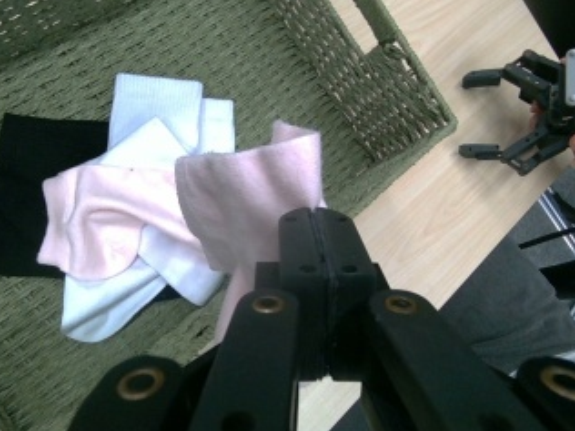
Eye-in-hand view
From the viewpoint of this photo, the spot at (452, 226) is 44.2 cm away.
The distance between the lens and the spot at (544, 206) is 141.2 cm.
The distance from the camera to the spot at (130, 159) is 29.2 cm.
Comparing the spot at (8, 77) and the spot at (386, 366), the more distant object is the spot at (8, 77).
From the spot at (366, 142) to the spot at (452, 226) it is 14.1 cm.
